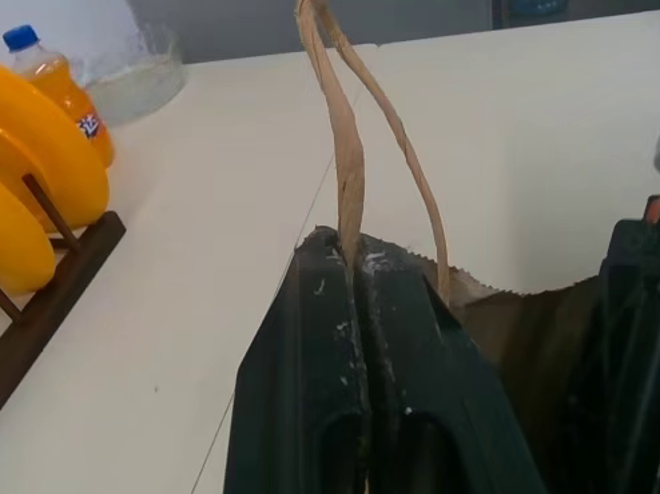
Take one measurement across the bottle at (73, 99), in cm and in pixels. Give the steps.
True size: about 14.2 cm
Edge pixels: (9, 31), (110, 138)
Size in the image = sqrt((110 - 9)^2 + (138 - 31)^2) = 147 px
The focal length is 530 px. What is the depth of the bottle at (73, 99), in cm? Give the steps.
Distance from the camera = focal length * true size / size in the image = 530 * 14.2 / 147 = 51.2 cm
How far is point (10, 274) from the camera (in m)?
0.365
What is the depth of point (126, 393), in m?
0.326
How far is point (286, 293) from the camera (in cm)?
7.5
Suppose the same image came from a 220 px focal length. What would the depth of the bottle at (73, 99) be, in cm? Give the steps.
Distance from the camera = focal length * true size / size in the image = 220 * 14.2 / 147 = 21.3 cm
